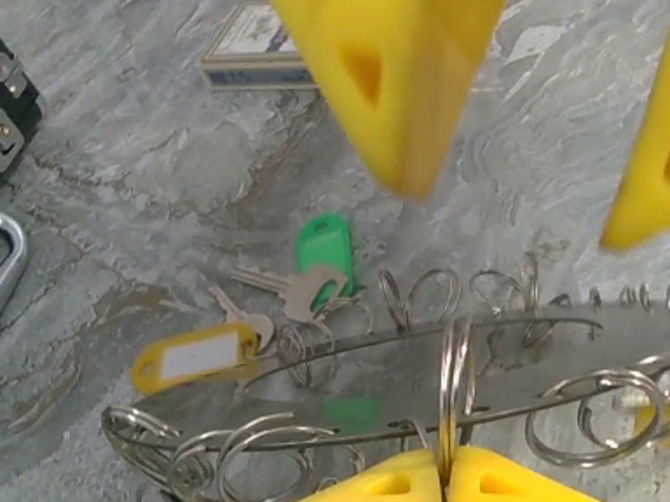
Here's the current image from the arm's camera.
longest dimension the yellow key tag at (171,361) around 49 mm
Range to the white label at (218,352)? It's 243 mm away.
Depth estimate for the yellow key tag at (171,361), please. Depth: 245 mm.
